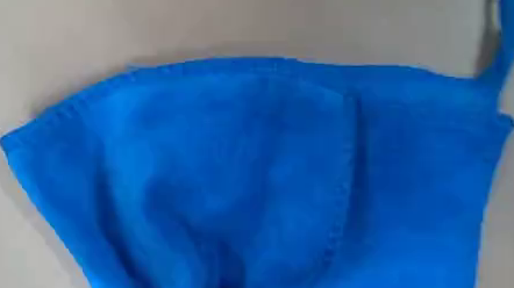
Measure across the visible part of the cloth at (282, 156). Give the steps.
True size ≈ 16.4 cm
Opposite edges: (35, 117), (490, 189)
Size in the image = √((490 − 35)² + (189 − 117)²) = 461 px
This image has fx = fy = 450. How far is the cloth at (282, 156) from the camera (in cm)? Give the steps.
Distance from the camera = focal length × true size / size in the image = 450 × 16.4 / 461 = 16.0 cm
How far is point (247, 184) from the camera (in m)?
0.15
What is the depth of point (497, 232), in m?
0.17
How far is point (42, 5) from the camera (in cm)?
15.2
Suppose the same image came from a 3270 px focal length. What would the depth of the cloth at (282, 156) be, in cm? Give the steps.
Distance from the camera = focal length × true size / size in the image = 3270 × 16.4 / 461 = 116.3 cm
